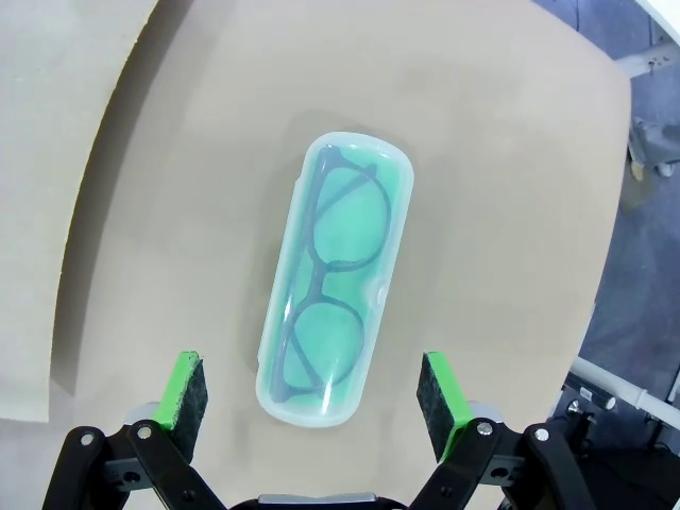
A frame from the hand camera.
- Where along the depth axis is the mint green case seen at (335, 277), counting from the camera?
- 20.5 cm or so.
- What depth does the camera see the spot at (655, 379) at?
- Its depth is about 141.7 cm.
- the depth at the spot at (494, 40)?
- Approximately 22.6 cm.
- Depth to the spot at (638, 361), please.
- That's 137.4 cm.
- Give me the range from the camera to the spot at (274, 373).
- It's 21.0 cm away.
